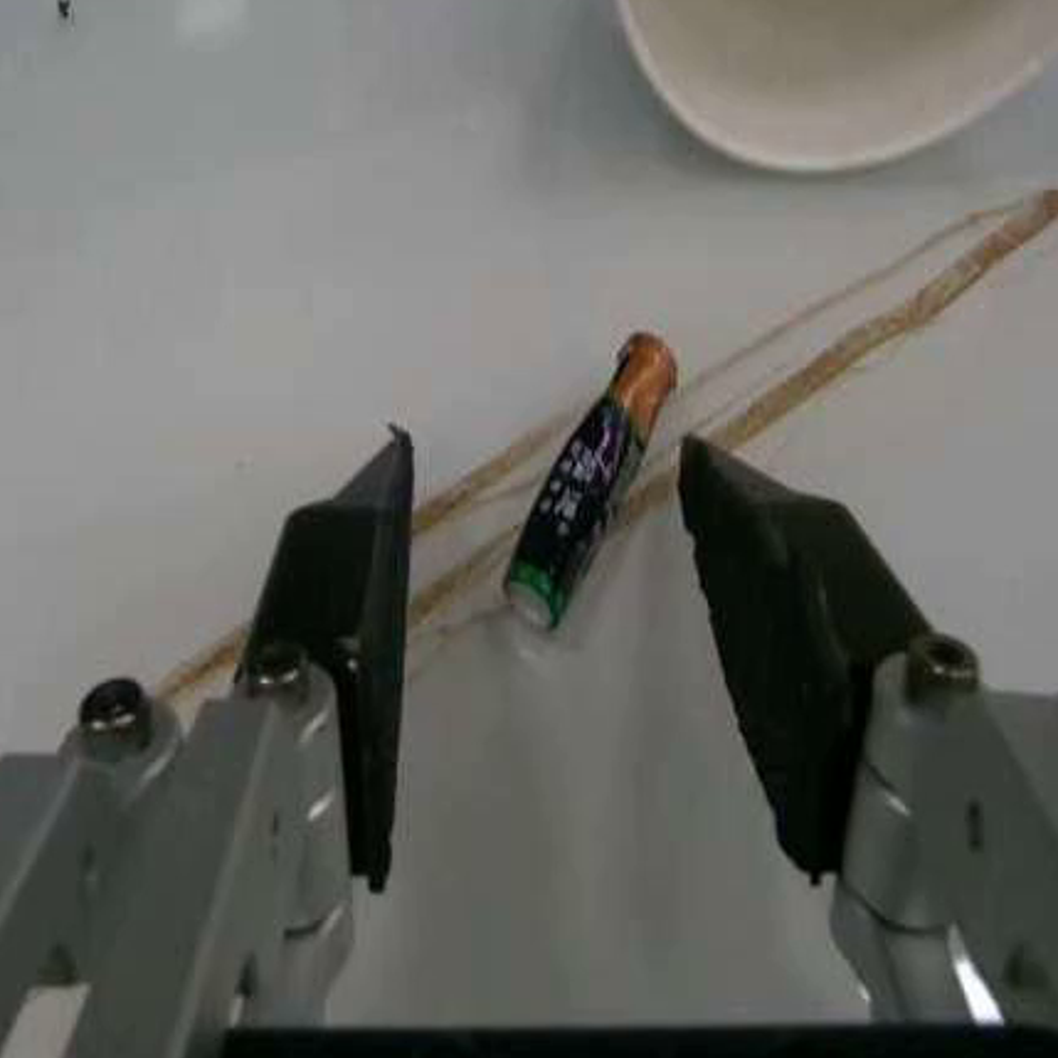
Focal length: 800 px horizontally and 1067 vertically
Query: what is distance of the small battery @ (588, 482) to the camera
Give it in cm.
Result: 13 cm
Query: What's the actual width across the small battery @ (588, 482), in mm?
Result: 13 mm
